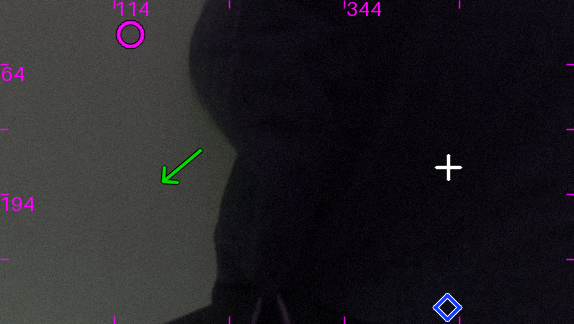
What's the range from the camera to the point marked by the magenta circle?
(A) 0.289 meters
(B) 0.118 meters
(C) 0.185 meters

(B)

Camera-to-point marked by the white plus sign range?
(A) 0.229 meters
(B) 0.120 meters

(B)

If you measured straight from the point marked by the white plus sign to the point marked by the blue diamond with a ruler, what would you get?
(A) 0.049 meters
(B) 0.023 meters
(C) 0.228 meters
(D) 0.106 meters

(A)

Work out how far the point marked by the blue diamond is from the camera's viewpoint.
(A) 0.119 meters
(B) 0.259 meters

(A)

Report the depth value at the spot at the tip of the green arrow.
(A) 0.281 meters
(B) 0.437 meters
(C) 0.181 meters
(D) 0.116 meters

(D)

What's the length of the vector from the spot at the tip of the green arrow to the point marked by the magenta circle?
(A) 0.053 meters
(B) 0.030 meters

(A)

